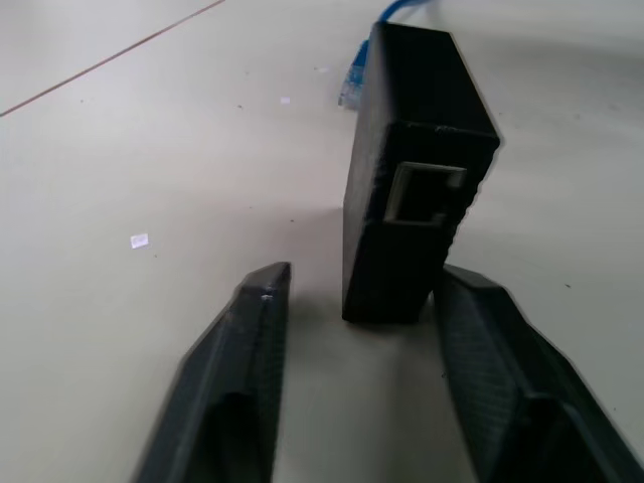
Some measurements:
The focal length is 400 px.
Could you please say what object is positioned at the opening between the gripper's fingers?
A black box with a square port
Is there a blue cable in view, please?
Yes, part of a blue cable is visible near the top.
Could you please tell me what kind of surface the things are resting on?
A plain, pale flat surface
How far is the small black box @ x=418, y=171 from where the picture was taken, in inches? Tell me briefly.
That's 3 inches.
